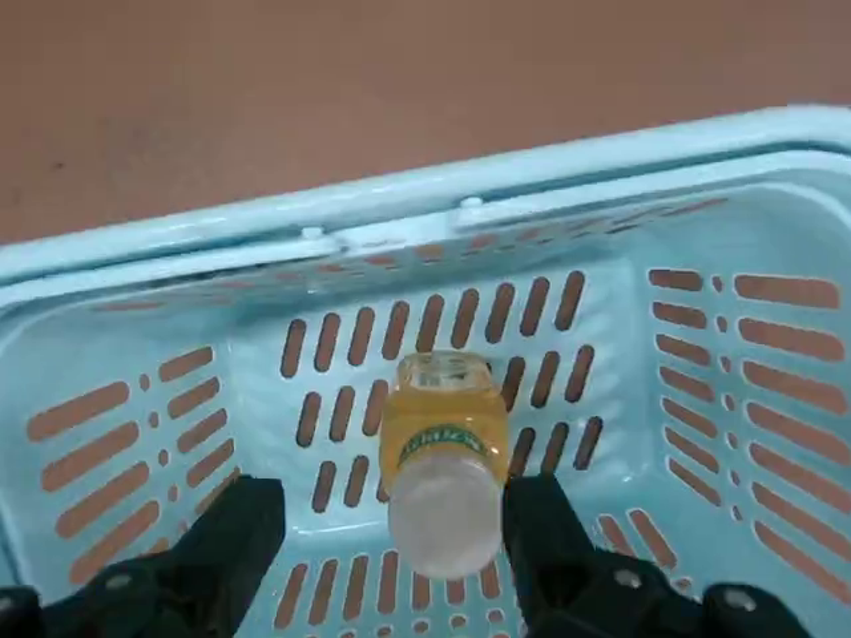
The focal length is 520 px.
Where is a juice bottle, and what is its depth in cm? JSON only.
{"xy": [439, 453], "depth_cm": 18.8}
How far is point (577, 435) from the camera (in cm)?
33.3
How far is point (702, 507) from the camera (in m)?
0.28
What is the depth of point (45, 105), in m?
0.30
